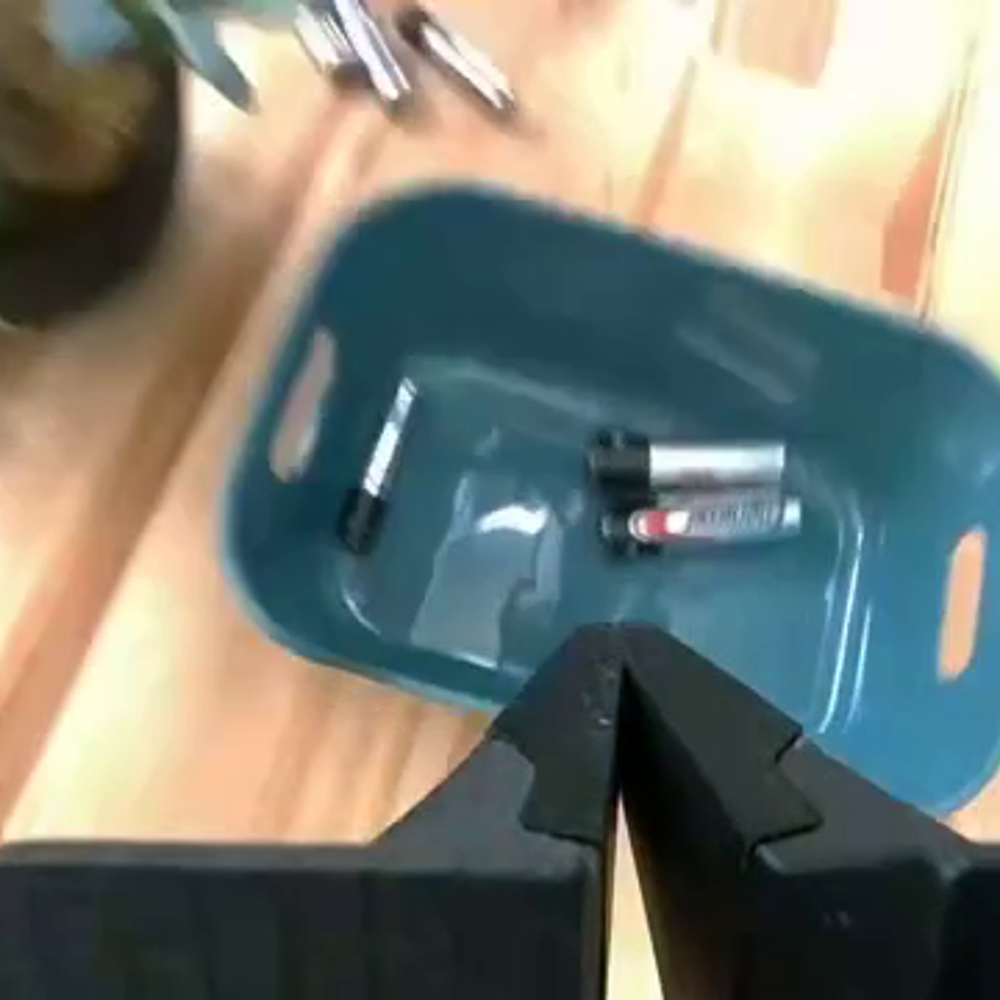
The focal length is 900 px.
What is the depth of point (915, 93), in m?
0.295
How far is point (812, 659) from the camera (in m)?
0.233
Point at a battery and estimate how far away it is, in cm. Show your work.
Pixel: (365, 498)
Endpoints: (354, 554), (394, 392)
Size in pixels = sqrt((394 - 354)^2 + (554 - 392)^2) = 167 px
Physical size ≈ 4.3 cm
Distance = focal length * physical size / size in pixels = 900 * 4.3 / 167 = 23.2 cm
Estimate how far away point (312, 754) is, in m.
0.213
